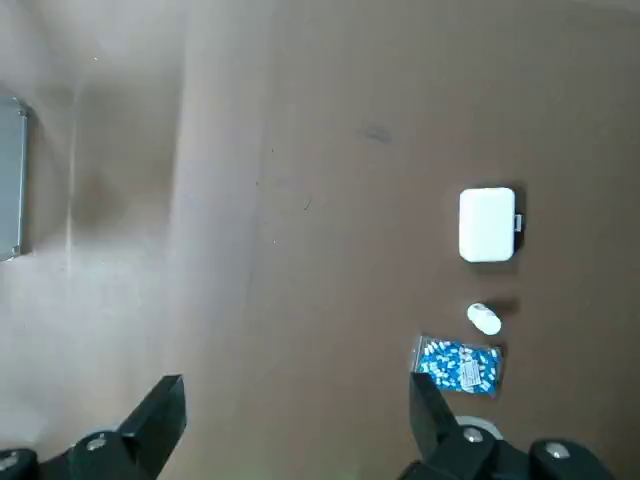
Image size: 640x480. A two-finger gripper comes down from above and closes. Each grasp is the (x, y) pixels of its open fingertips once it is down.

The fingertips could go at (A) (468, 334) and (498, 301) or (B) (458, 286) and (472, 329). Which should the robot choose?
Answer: A

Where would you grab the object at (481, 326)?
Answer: [[471, 329], [494, 305]]

